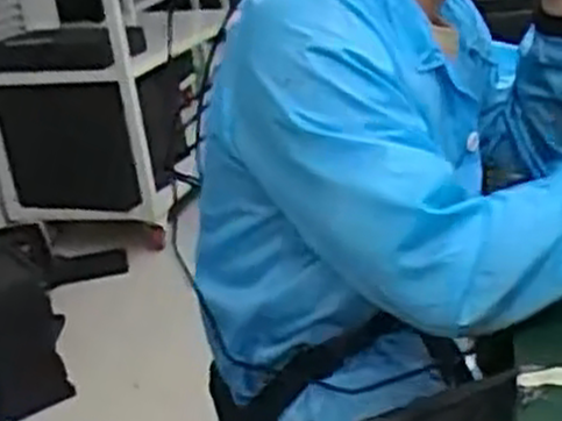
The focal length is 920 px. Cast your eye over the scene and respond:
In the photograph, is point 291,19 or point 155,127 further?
point 155,127

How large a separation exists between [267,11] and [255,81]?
0.06 meters

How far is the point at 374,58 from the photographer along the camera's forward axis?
77.1 centimetres

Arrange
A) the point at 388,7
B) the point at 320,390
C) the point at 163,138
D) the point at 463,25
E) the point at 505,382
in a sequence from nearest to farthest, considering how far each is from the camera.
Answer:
the point at 505,382
the point at 388,7
the point at 320,390
the point at 463,25
the point at 163,138

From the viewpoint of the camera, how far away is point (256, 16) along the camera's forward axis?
0.83m

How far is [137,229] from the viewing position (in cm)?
294.7

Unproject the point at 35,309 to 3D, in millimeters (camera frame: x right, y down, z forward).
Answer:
(-573, 236, 2255)

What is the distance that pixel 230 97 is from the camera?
879mm

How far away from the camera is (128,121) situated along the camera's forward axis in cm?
288.3

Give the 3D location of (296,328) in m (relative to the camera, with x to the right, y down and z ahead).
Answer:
(0.016, 0.116, 0.907)

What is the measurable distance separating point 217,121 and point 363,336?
0.882 ft

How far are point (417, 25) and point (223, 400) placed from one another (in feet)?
1.51

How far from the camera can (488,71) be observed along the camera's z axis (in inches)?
41.74

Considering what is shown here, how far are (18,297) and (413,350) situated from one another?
4.975 feet

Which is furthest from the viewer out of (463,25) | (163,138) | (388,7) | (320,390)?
(163,138)

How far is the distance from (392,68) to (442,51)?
153 millimetres

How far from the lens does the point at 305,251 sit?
2.792 feet

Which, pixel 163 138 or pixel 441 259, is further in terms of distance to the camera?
pixel 163 138

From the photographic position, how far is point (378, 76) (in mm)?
771

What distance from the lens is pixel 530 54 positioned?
996 mm

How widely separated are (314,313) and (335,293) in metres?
0.04

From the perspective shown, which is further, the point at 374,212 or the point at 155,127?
the point at 155,127

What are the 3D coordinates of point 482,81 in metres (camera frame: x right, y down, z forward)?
(0.237, -0.152, 1.066)
